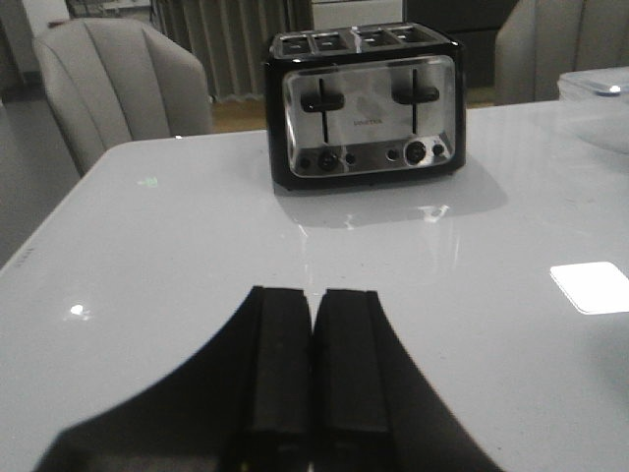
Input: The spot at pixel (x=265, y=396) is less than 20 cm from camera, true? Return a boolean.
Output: true
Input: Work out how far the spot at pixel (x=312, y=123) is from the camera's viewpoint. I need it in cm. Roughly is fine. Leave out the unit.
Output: 61
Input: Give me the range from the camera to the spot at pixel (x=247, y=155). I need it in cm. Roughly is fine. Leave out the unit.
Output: 80
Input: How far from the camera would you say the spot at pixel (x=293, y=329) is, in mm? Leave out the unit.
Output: 99
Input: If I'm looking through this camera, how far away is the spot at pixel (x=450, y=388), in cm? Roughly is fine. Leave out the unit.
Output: 35
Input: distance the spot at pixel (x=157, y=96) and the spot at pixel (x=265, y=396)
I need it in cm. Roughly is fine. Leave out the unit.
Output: 157
